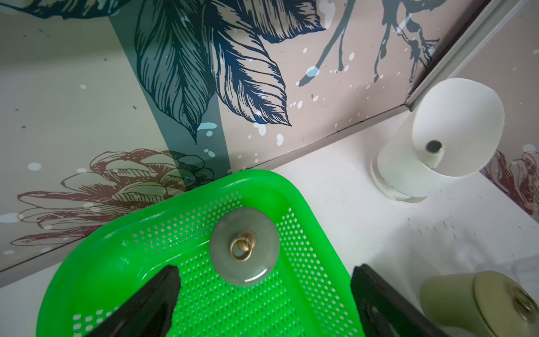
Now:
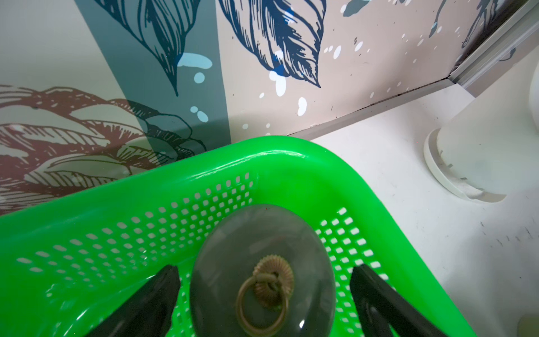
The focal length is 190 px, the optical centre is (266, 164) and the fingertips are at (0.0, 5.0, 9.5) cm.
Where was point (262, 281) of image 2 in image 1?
[241, 240]
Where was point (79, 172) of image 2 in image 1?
[139, 192]
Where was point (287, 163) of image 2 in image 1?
[259, 184]
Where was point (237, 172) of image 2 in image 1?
[231, 190]
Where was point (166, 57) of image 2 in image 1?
[191, 127]
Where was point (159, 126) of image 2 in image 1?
[185, 162]
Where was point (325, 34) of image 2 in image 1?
[288, 97]
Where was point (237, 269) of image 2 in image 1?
[230, 236]
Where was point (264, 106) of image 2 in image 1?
[252, 142]
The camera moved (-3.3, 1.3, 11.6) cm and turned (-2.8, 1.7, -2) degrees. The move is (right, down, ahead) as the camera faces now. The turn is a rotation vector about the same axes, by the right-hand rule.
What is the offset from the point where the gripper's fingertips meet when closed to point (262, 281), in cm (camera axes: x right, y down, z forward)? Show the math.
Same point in image 1: (241, 240)
Lens distortion: small
Without the rotation = (241, 240) rotated by (2.8, -1.7, 2) degrees = (233, 229)
Shift in y = 229 − 281 = -52 px
Pixels from centre = 229 − 164 = 65 px
Depth = (focal length × move down − pixels from centre × move ahead) ÷ shift = (190 × 1.3 − 65 × 11.6) ÷ (-52) = (247 − 754) ÷ (-52) = -507 ÷ (-52) = 9.8 cm
Right of the camera ≈ -0.2 cm
Down from the camera ≈ 5.6 cm
Offset = (right, down, depth) − fingertips = (-0.2, 5.6, 9.8) − (0.0, 5.0, 9.5) = (-0.2, 0.6, 0.3) cm
Between the fingers? yes
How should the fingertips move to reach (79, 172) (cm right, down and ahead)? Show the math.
Same point in image 1: (139, 192)
Lens distortion: small
Without the rotation = (139, 192) rotated by (2.8, -1.7, 2) degrees = (131, 178)
Shift in x = 131 − 79 = 52 px
Pixels from centre = 131 − 266 = -135 px
Depth = (focal length × move right − pixels from centre × move ahead) ÷ shift = (190 × (-3.3) − (-135) × 11.6) ÷ 52 = (-627 − (-1566)) ÷ 52 = 939 ÷ 52 = 18.1 cm
Right of the camera = (x − centre x) × depth ÷ focal length = (79 − 266) × 18.1 ÷ 190 = -17.8 cm
Down from the camera = (y − centre y) × depth ÷ focal length = (172 − 164) × 18.1 ÷ 190 = 0.8 cm
Offset = (right, down, depth) − fingertips = (-17.8, 0.8, 18.1) − (0.0, 5.0, 9.5) = (-17.8, -4.2, 8.6) cm
Between the fingers? no
